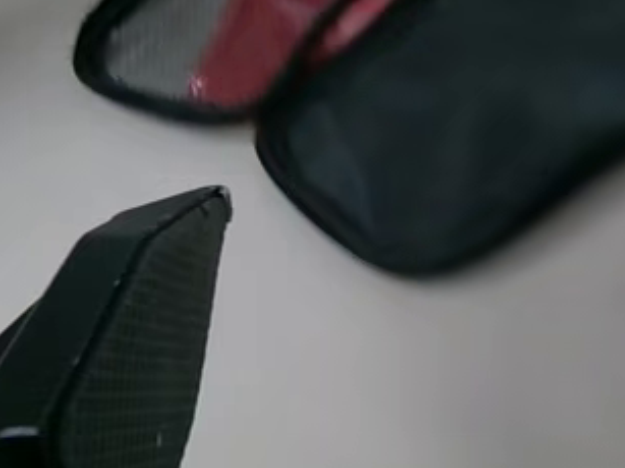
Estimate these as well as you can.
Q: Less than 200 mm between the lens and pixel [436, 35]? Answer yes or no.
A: no
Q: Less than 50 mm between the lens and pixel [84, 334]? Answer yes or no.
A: no
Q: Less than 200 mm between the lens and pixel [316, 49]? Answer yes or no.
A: no
